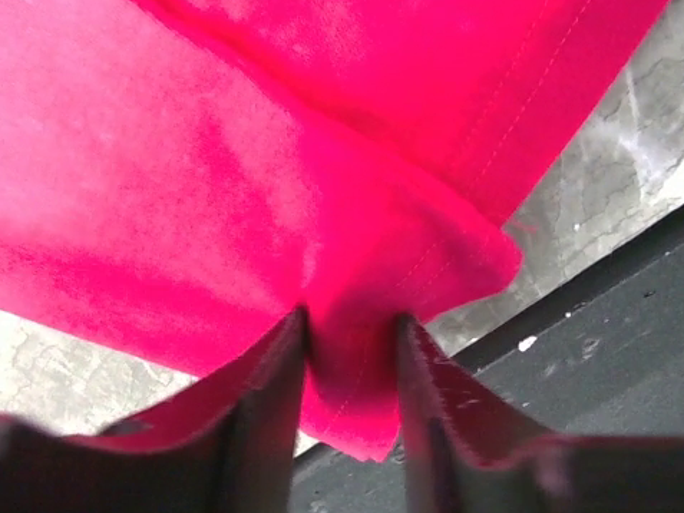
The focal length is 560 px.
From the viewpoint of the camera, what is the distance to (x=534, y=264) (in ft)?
0.456

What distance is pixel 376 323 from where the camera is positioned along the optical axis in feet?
0.460

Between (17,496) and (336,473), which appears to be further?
(336,473)

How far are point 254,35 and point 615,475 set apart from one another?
10.7cm

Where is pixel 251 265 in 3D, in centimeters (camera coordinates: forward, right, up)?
(13.8, -2.2, -0.2)

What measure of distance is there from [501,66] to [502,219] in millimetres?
35

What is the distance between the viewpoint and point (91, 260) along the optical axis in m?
0.141

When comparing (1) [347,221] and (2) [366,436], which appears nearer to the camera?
(1) [347,221]

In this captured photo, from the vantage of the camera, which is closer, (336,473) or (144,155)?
(144,155)

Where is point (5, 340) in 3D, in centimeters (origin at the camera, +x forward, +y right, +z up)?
(16.4, -9.6, -2.4)

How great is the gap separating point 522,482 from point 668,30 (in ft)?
0.370

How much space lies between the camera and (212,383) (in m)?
0.095

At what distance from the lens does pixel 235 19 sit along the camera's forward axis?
0.114 m

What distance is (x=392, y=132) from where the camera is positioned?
12.1 centimetres

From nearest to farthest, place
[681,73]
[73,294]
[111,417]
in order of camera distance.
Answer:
1. [681,73]
2. [73,294]
3. [111,417]

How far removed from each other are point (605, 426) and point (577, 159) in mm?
84

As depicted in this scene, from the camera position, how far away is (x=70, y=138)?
0.128 meters

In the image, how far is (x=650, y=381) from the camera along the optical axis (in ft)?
0.497

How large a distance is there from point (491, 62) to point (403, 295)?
5.7 cm

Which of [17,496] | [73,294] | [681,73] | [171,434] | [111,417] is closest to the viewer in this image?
[17,496]

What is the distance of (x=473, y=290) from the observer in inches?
5.41

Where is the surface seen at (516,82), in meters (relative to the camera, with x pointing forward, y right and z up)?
(0.114, 0.036, 0.036)

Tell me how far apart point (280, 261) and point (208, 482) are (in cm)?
7.9
